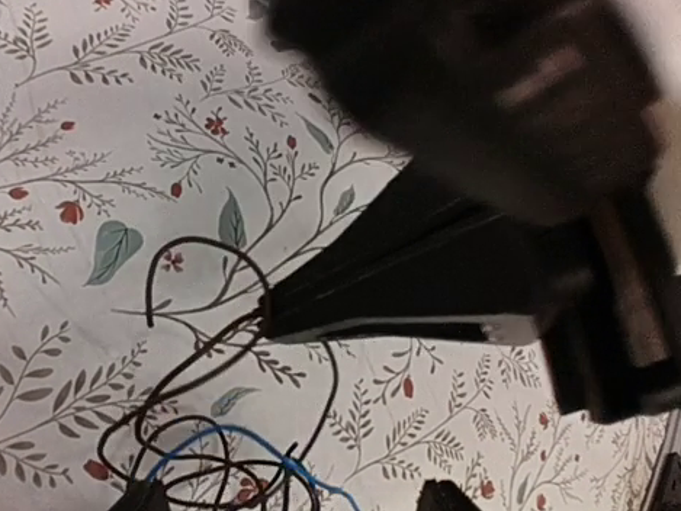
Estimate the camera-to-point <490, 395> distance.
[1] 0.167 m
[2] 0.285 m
2
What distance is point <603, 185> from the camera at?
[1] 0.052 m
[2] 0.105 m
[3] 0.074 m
1
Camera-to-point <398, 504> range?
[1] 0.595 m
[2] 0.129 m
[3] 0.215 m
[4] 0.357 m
3
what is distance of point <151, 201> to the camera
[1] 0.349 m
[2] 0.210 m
2
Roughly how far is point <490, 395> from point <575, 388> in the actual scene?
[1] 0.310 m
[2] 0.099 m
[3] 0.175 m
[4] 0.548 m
3
